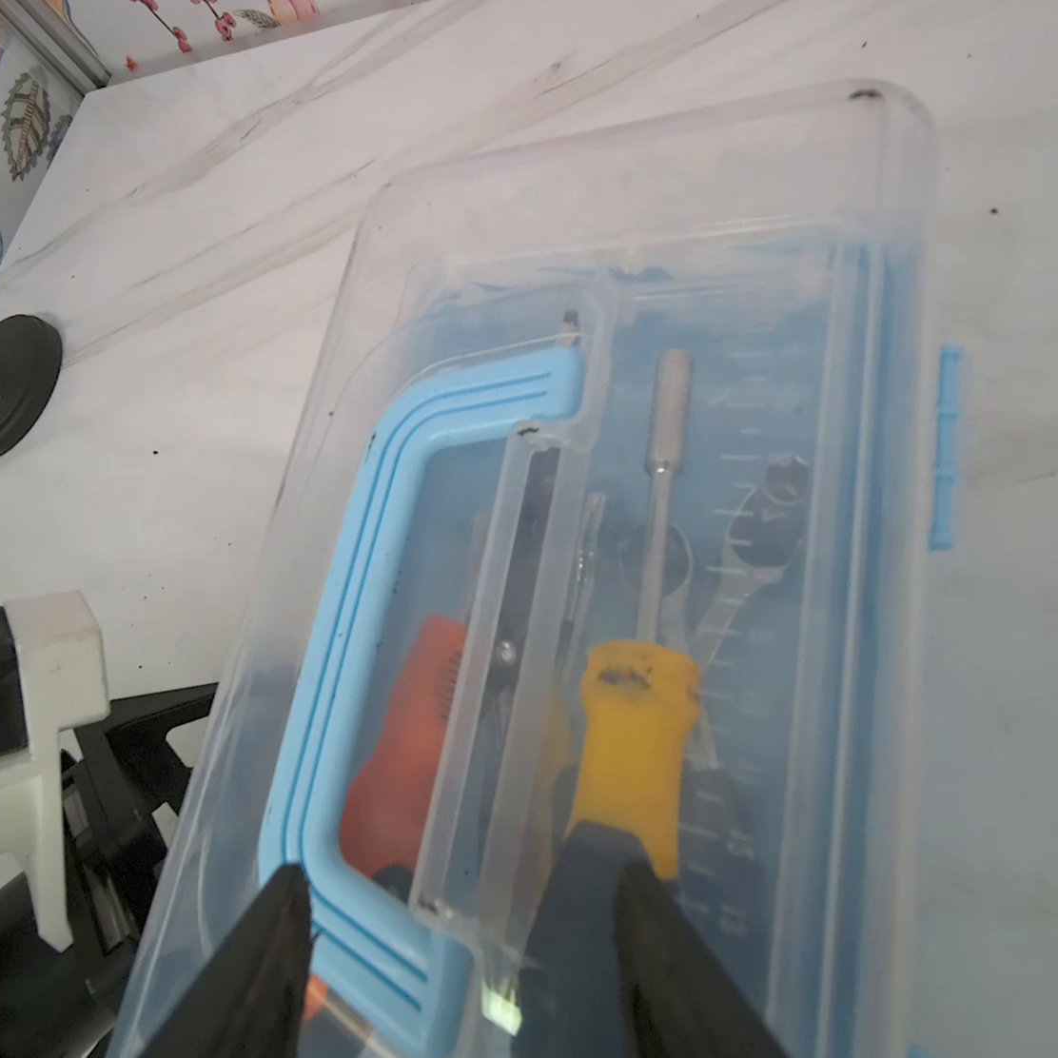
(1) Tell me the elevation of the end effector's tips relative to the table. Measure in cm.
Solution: 14.5cm
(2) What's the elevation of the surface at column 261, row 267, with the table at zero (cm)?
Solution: 0.0cm
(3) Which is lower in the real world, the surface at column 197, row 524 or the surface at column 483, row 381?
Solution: the surface at column 197, row 524
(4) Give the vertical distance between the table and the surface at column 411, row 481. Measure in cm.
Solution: 12.5cm
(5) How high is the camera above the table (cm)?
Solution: 24.2cm
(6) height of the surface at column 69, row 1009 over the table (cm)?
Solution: 8.3cm
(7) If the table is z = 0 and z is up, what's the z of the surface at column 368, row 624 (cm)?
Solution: 12.5cm
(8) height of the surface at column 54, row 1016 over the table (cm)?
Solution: 8.6cm
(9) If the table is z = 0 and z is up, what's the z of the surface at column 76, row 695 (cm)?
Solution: 12.2cm
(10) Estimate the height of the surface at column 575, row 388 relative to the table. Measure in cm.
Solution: 12.5cm
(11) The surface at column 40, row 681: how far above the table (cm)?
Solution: 13.1cm
